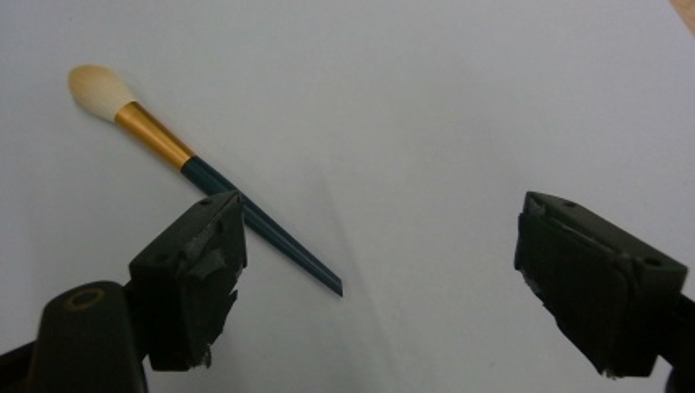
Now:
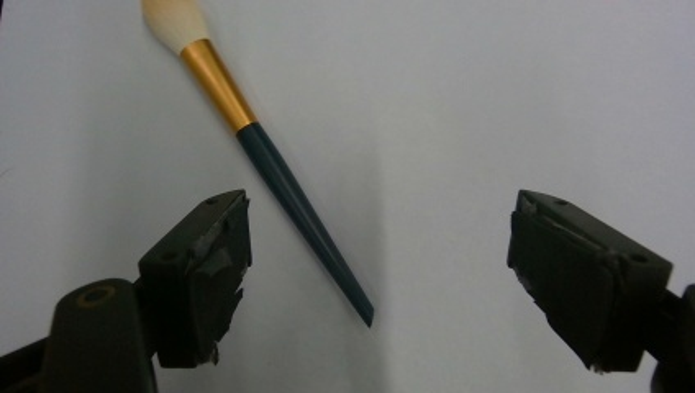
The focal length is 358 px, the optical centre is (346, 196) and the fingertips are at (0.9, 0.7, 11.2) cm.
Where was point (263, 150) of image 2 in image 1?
[209, 177]
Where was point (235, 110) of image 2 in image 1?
[174, 151]
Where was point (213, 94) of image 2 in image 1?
[152, 143]
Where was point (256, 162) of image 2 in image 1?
[204, 188]
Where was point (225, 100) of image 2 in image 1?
[163, 146]
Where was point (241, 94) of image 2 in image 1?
[177, 137]
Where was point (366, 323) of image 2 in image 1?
[339, 294]
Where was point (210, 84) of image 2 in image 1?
[147, 136]
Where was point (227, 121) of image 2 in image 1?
[168, 162]
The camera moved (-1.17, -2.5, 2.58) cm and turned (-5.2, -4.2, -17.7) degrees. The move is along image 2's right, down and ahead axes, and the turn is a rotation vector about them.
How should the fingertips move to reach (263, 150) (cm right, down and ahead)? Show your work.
Match in image 1: (209, 177)
Lens distortion: small
Corrected for the turn = (209, 177) rotated by (5.2, 4.2, 17.7) degrees = (253, 109)
Shift in y = 109 - 150 = -41 px
Pixels from centre = 109 - 196 = -87 px
Depth = (focal length · move down - pixels from centre · move ahead) / shift = (358 · (-2.5) - (-87) · 2.58) / (-41) = (-895 - (-224.46)) / (-41) = -670.54 / (-41) = 16.4 cm
Right of the camera = (x - centre x) · depth / focal length = (263 - 346) · 16.4 / 358 = -3.8 cm
Down from the camera = (y - centre y) · depth / focal length = (150 - 196) · 16.4 / 358 = -2.1 cm
Offset = (right, down, depth) - fingertips = (-3.8, -2.1, 16.4) - (0.9, 0.7, 11.2) = (-4.7, -2.8, 5.2) cm
Between the fingers? no
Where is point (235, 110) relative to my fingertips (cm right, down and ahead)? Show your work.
Match in image 1: (174, 151)
Lens distortion: small
Corrected for the turn = (174, 151) rotated by (5.2, 4.2, 17.7) degrees = (228, 74)
Shift in y = 74 - 110 = -36 px
Pixels from centre = 74 - 196 = -122 px
Depth = (focal length · move down - pixels from centre · move ahead) / shift = (358 · (-2.5) - (-122) · 2.58) / (-36) = (-895 - (-314.76)) / (-36) = -580.24 / (-36) = 16.1 cm
Right of the camera = (x - centre x) · depth / focal length = (235 - 346) · 16.1 / 358 = -5.0 cm
Down from the camera = (y - centre y) · depth / focal length = (110 - 196) · 16.1 / 358 = -3.9 cm
Offset = (right, down, depth) - fingertips = (-5.0, -3.9, 16.1) - (0.9, 0.7, 11.2) = (-5.9, -4.6, 4.9) cm
Between the fingers? no
